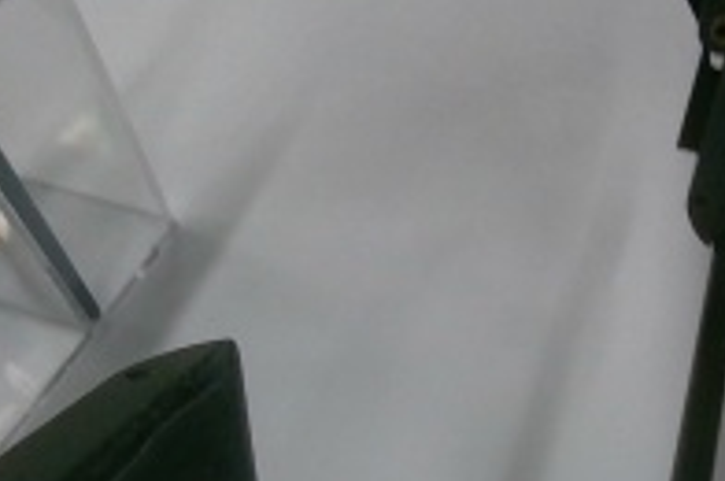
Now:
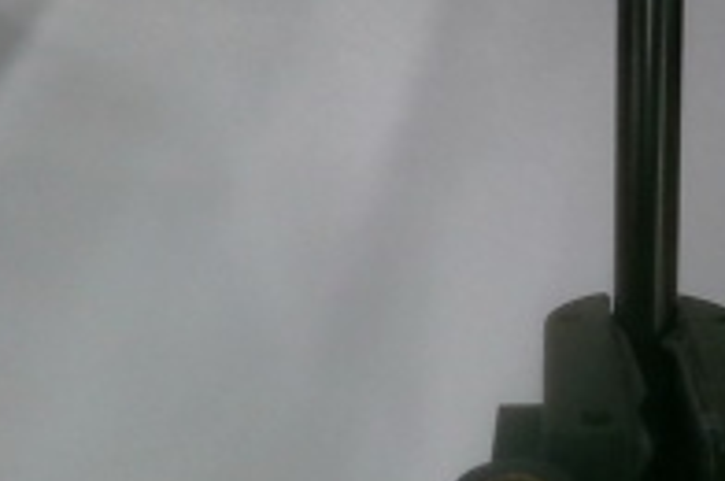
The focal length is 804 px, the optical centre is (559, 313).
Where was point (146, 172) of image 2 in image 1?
[311, 355]
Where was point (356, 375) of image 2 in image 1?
out of view
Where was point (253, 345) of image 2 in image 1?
out of view
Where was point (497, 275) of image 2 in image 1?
[603, 433]
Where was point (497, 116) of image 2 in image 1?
[597, 296]
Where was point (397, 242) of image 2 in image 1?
[516, 407]
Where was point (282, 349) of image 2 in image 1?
out of view
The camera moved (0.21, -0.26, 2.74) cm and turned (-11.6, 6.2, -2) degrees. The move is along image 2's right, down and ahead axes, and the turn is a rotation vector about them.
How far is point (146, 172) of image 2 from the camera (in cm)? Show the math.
Same point in image 1: (311, 355)
Lens distortion: small
Without the rotation = (311, 355) rotated by (11.6, -6.2, 2) degrees = (210, 179)
Parallax in x = 210 - 146 = 64 px
Pixels from centre = 210 - 559 = -349 px
Depth = (focal length * move right - pixels from centre * move ahead) / parallax = (804 * 0.21 - (-349) * 2.74) / 64 = (168.84 - (-956.26)) / 64 = 1125.1 / 64 = 17.6 cm
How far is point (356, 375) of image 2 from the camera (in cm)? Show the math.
Same point in image 1: out of view, so can't triangulate
Estimated depth ≈ 16.2 cm
